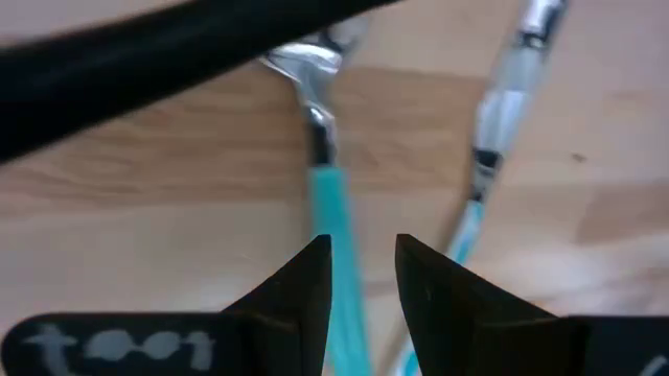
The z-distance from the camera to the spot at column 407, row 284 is 0.092 m.
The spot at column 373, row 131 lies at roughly 0.135 m from the camera.
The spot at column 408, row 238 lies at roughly 0.101 m from the camera.
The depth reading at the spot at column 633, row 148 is 0.197 m.
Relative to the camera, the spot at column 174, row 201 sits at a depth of 0.122 m.
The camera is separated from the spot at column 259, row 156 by 0.125 m.
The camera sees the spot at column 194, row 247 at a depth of 0.133 m.
